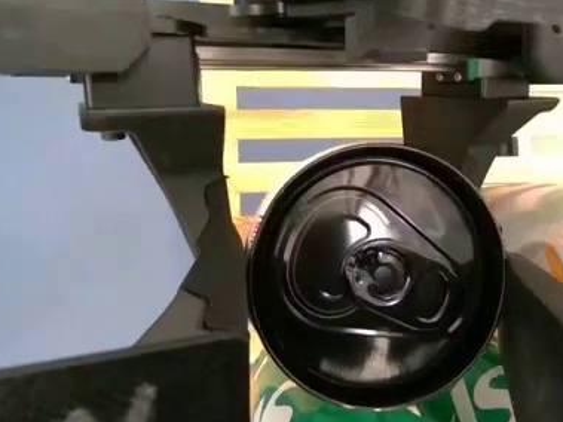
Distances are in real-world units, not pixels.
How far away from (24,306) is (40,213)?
6.9 centimetres

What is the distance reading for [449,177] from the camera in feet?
0.31

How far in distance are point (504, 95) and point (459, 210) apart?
7.2 cm

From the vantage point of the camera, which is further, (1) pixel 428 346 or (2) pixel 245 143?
(2) pixel 245 143

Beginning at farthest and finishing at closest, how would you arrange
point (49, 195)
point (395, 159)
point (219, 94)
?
1. point (49, 195)
2. point (219, 94)
3. point (395, 159)

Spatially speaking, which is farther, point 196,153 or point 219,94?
point 219,94

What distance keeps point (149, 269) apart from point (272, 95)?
8.26 inches

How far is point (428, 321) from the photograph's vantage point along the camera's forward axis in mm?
98

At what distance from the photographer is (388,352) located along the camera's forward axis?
0.324 feet

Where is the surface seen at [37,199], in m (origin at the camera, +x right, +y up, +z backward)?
(-0.175, 0.009, -0.382)

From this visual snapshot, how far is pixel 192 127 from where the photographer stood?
0.13m

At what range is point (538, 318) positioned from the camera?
0.249ft

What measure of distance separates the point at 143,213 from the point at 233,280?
327 mm

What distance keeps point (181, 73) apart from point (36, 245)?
1.016ft

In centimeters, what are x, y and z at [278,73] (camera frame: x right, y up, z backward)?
(-0.1, 6.8, -23.8)

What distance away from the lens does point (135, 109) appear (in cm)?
11.9

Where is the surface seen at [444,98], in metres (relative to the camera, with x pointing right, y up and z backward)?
(0.059, 0.040, -0.165)

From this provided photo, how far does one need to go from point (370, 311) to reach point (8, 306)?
35.7 cm

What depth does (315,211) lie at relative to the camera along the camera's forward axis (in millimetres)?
99

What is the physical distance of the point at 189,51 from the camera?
11.9 centimetres

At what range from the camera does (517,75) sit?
146mm

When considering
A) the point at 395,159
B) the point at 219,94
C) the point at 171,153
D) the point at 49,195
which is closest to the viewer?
the point at 395,159

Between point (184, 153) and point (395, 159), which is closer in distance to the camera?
point (395, 159)
